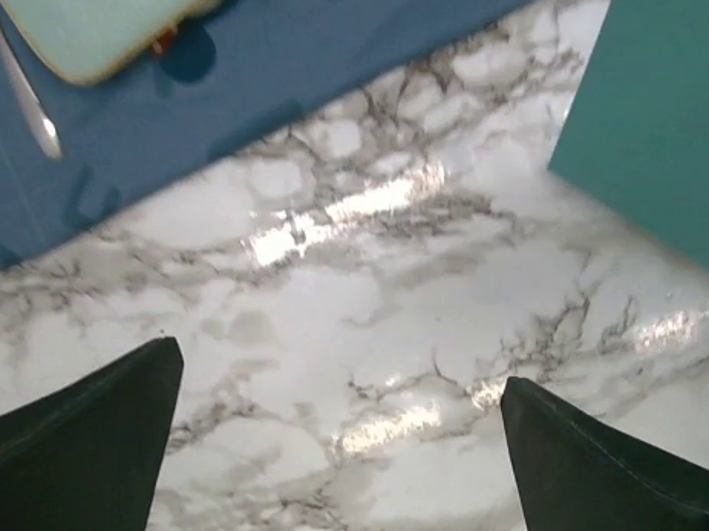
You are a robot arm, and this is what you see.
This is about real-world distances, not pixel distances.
Question: what is distance between point column 581, row 146 and point column 161, row 0
Answer: About 23.3cm, straight-line.

Question: farther from camera: point column 111, row 104 or point column 633, row 511?
Answer: Point column 111, row 104 lies farther out.

Question: I need the depth offset of point column 501, row 236 relative to point column 581, row 146, please.
Answer: Close to 4.9cm.

Question: what is distance between point column 636, row 510 and point column 111, row 104
Answer: Looks like 35.7cm.

Question: what is distance of point column 458, row 61 to the camera
Answer: It's 33.9cm away.

